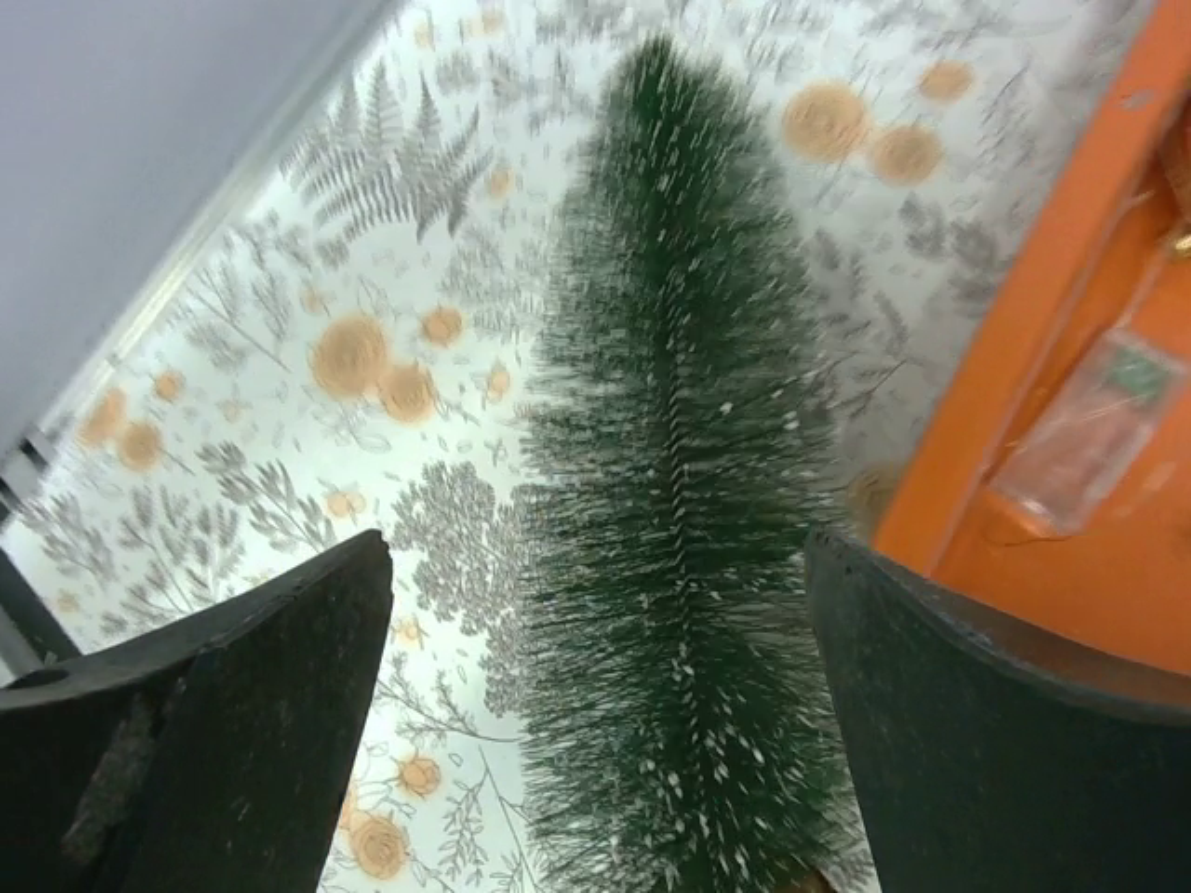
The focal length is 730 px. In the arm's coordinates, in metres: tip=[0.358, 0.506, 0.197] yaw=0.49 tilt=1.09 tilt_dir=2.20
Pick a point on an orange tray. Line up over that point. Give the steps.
Orange tray: at (1106, 585)
Going straight down, the gripper lands at: (705, 578)
Gap right in the picture ≈ 0.154 m
Gap up in the picture ≈ -0.006 m
Picture right, in the arm's axes = (cos(yaw), sin(yaw)) = (cos(0.49), sin(0.49)) = (0.882, 0.471)
Picture up, in the arm's axes = (-sin(yaw), cos(yaw)) = (-0.471, 0.882)
Move = gap right × picture right + gap up × picture up = 0.154 × (0.882, 0.471) + (-0.006) × (-0.471, 0.882) = (0.139, 0.067) m
Target = tip + move = (0.358, 0.506) + (0.139, 0.067) = (0.497, 0.573) m
Distance to move = √(0.139² + 0.067²) = 0.154 m
Lined up before moving (within 0.02 m)? 0.154 ≥ 0.02, so no
